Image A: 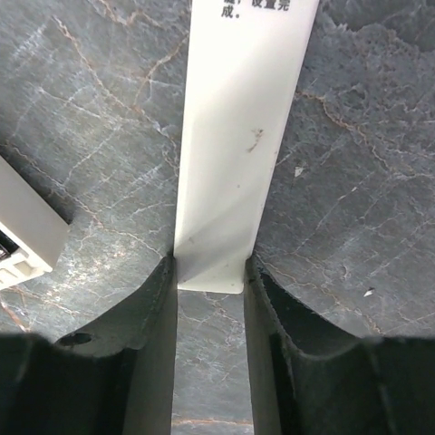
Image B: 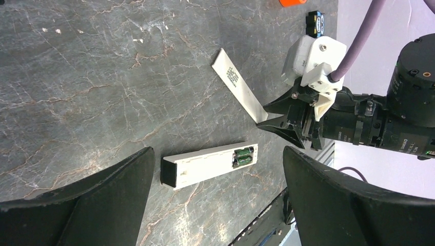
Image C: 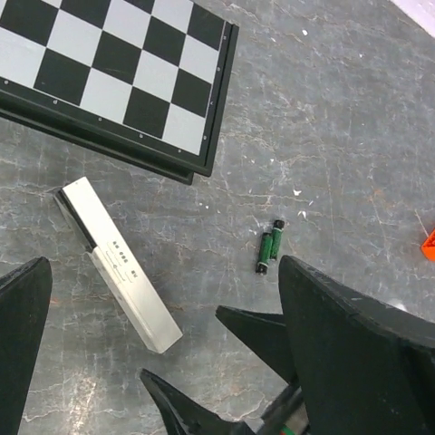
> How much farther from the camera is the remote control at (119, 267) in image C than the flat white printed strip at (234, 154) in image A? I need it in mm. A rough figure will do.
188 millimeters.
